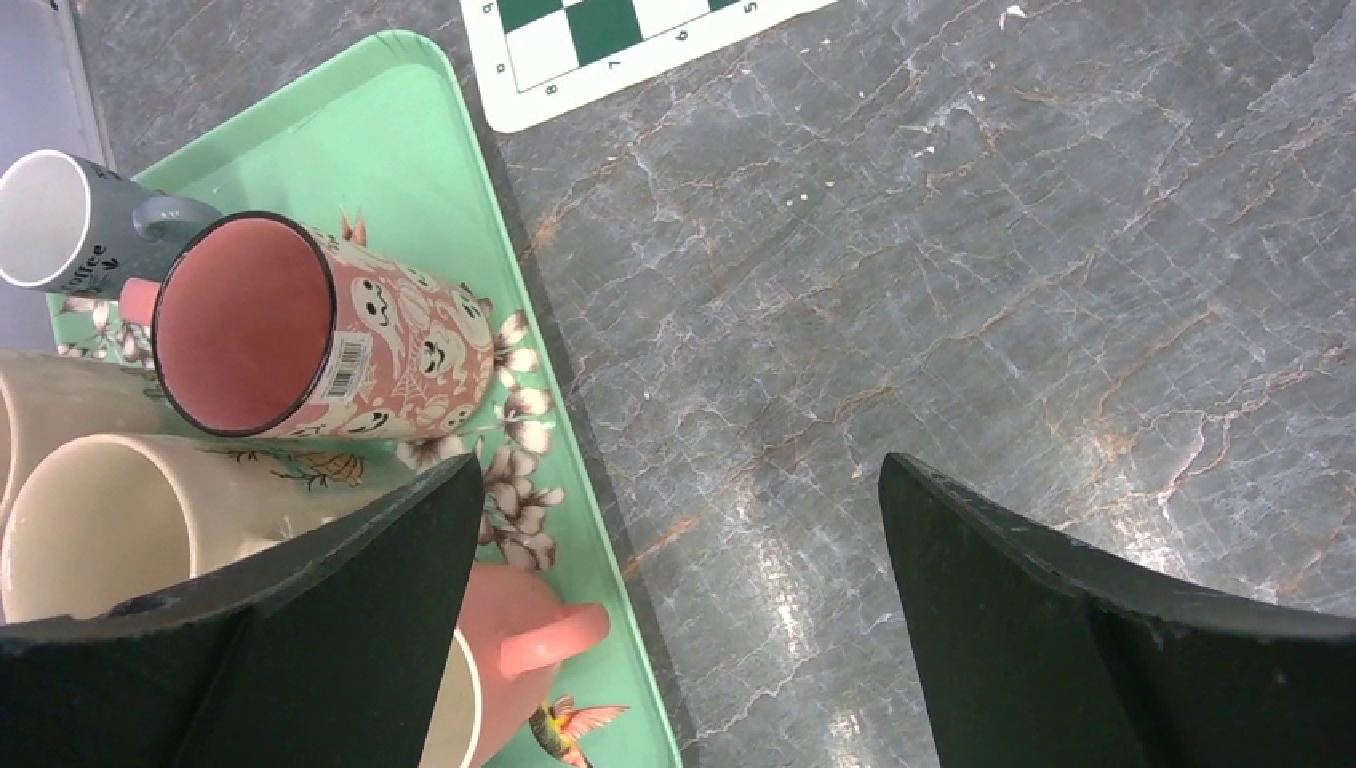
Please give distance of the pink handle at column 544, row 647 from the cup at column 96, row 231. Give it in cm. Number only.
29.7
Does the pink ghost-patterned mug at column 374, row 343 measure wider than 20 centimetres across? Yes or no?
No
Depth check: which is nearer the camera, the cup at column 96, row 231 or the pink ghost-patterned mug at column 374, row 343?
pink ghost-patterned mug
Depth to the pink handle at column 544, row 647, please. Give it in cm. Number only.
24.6
